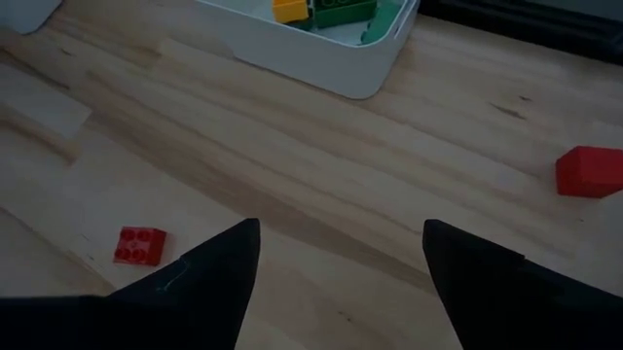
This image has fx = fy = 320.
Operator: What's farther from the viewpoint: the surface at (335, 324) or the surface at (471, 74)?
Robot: the surface at (471, 74)
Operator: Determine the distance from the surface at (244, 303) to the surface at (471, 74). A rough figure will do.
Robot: approx. 307 millimetres
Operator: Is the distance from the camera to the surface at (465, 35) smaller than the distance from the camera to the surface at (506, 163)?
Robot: no
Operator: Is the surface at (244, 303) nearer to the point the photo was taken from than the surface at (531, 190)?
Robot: yes
